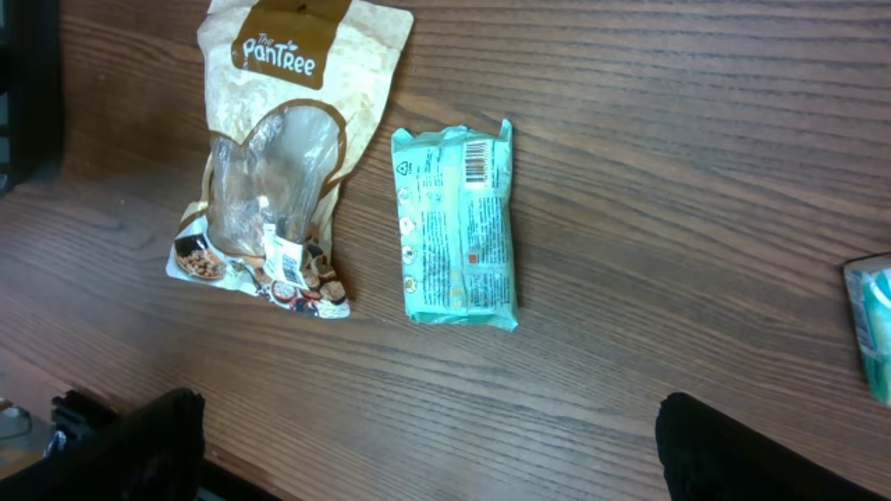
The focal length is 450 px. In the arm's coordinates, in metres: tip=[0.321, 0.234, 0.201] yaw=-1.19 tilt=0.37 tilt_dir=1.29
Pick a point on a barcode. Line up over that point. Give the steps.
Barcode: at (478, 148)
Where the gripper would land: (536, 240)
Offset right in the picture ~ -0.035 m
Offset up in the picture ~ 0.058 m
Picture right, in the arm's axes = (cos(yaw), sin(yaw)) = (cos(-1.19), sin(-1.19)) = (0.372, -0.928)
Picture up, in the arm's axes = (-sin(yaw), cos(yaw)) = (0.928, 0.372)
Move = offset right * picture right + offset up * picture up = -0.035 * (0.372, -0.928) + 0.058 * (0.928, 0.372) = (0.041, 0.054) m
New position = tip + move = (0.321, 0.234) + (0.041, 0.054) = (0.362, 0.288) m
Distance to move = sqrt(0.041**2 + 0.054**2) = 0.068 m
Lined up before the move (within 0.02 m)? 0.068 >= 0.02, so no
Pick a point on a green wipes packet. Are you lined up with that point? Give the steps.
Green wipes packet: at (453, 169)
Where the gripper would land: (536, 240)
Offset right in the picture ~ -0.050 m
Offset up in the picture ~ 0.046 m
Picture right, in the arm's axes = (cos(yaw), sin(yaw)) = (cos(-1.19), sin(-1.19)) = (0.372, -0.928)
Picture up, in the arm's axes = (-sin(yaw), cos(yaw)) = (0.928, 0.372)
Move = offset right * picture right + offset up * picture up = -0.050 * (0.372, -0.928) + 0.046 * (0.928, 0.372) = (0.024, 0.064) m
New position = tip + move = (0.321, 0.234) + (0.024, 0.064) = (0.345, 0.298) m
Distance to move = sqrt(0.024**2 + 0.064**2) = 0.068 m
Lined up (within 0.02 m)? 0.068 >= 0.02, so no
